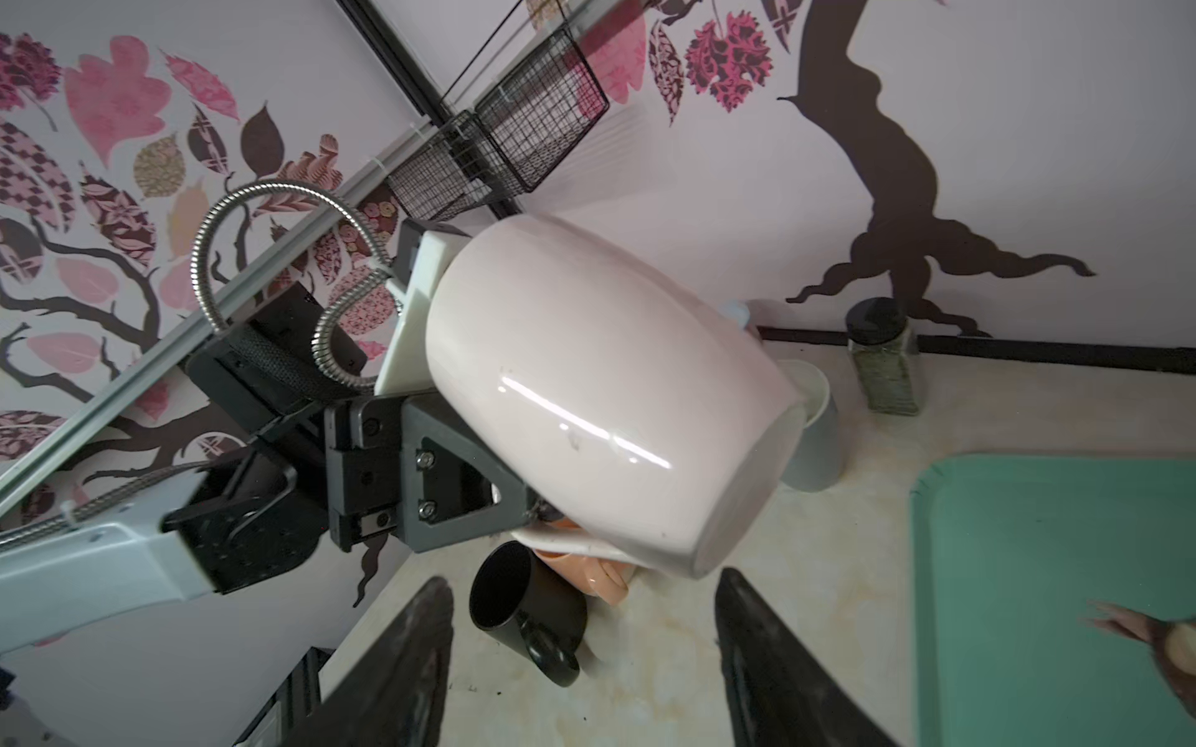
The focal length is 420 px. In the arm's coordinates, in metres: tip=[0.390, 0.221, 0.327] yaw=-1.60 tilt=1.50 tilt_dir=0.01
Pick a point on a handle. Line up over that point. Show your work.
Handle: at (562, 543)
Spot straight below the gripper: below the image
Error right in the image ≈ -0.027 m
Error up in the image ≈ 0.044 m
Image right, in the arm's axes = (cos(yaw), sin(yaw)) = (cos(-1.60), sin(-1.60)) = (-0.029, -1.000)
Image up, in the arm's axes = (-sin(yaw), cos(yaw)) = (1.000, -0.029)
Move = error right × image right + error up × image up = -0.027 × (-0.029, -1.000) + 0.044 × (1.000, -0.029) = (0.045, 0.026) m
New position = tip + move = (0.390, 0.221) + (0.045, 0.026) = (0.435, 0.247) m
Length of the move = √(0.045² + 0.026²) = 0.052 m
Lined up already (within 0.02 m)? 0.052 ≥ 0.02, so no
